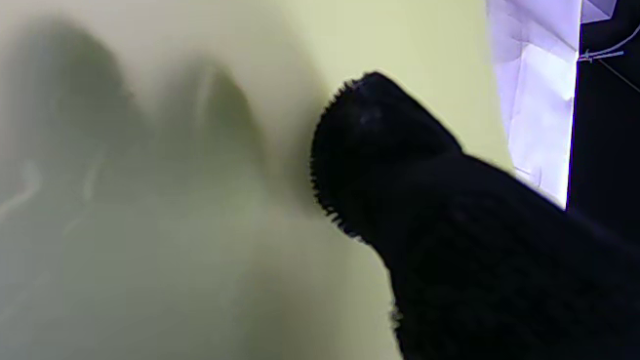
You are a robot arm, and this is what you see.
> Quick one: the surface at (563, 137) or the surface at (593, 145), which is farther out from the camera? Answer in a sentence.
The surface at (593, 145) is more distant.
> Would you say the surface at (607, 143) or the surface at (540, 180) is farther from the camera? Answer in a sentence.
I'd go with the surface at (607, 143).
> What's the z-distance of the surface at (559, 135) from the camera? No need to be exact. Tell me briefly.
Estimated at 93 centimeters.
